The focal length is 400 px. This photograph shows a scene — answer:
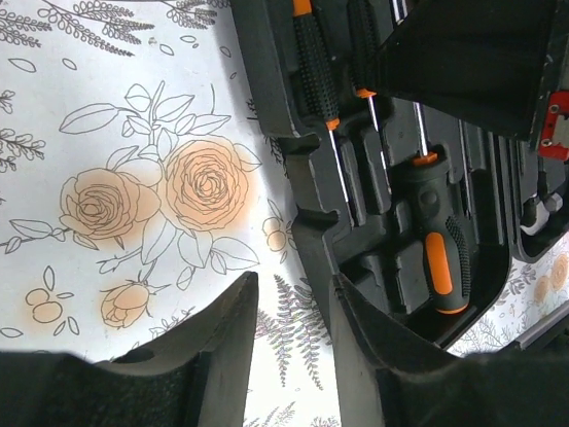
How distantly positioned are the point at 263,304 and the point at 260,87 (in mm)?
98

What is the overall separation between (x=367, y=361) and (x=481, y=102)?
0.107 metres

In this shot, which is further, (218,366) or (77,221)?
(77,221)

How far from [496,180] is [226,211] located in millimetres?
170

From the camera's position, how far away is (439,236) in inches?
8.46

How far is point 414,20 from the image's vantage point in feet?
0.474

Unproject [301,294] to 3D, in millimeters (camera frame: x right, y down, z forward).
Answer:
(9, 42, 204)

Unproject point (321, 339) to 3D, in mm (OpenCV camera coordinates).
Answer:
(20, 69, 215)

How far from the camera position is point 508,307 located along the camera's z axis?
334 millimetres

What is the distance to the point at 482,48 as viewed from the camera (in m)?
0.129

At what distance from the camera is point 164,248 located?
0.162 m

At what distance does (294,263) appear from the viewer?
0.653 feet

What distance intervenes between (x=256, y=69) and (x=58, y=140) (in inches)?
2.95

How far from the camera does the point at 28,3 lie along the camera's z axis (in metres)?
0.131

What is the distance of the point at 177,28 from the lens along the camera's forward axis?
157 mm

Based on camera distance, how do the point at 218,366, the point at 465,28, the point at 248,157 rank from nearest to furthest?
the point at 218,366 < the point at 465,28 < the point at 248,157

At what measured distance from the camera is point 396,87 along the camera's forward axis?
16.3 cm

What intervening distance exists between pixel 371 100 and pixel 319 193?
2.27 inches

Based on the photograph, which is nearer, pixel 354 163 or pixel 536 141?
pixel 536 141

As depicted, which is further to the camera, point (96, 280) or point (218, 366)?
point (96, 280)

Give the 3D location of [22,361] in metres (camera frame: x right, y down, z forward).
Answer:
(-0.022, 0.013, 0.034)

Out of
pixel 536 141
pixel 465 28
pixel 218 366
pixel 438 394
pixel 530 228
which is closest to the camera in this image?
pixel 438 394
